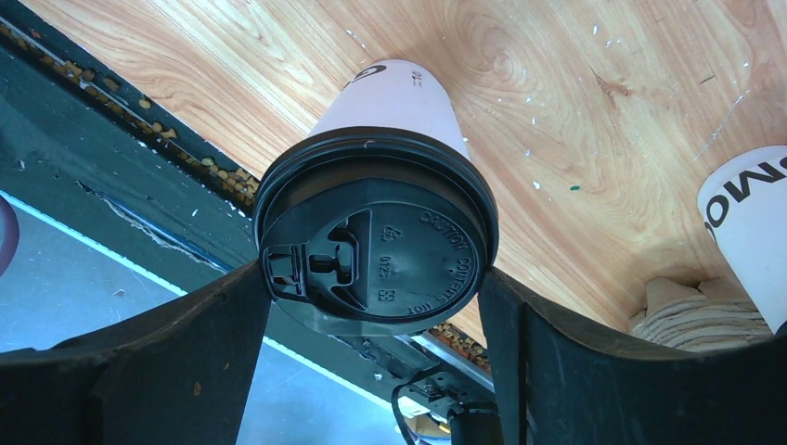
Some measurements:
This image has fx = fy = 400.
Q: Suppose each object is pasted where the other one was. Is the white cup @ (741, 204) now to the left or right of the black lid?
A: left
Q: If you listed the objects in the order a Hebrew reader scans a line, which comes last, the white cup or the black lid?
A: the black lid
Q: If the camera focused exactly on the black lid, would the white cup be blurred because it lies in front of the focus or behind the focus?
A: behind the focus
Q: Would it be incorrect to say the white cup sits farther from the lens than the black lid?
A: no
